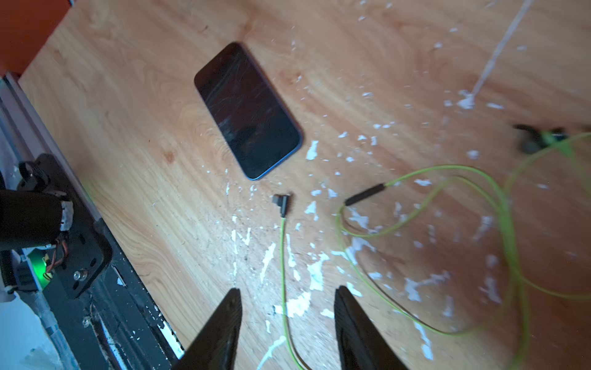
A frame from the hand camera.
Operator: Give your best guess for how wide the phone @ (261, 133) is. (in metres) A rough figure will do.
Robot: 0.07 m
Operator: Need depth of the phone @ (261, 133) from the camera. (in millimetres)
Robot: 217 mm
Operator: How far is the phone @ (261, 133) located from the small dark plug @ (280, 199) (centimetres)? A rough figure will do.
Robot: 7 cm
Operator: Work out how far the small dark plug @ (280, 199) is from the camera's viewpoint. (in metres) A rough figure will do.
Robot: 0.20 m
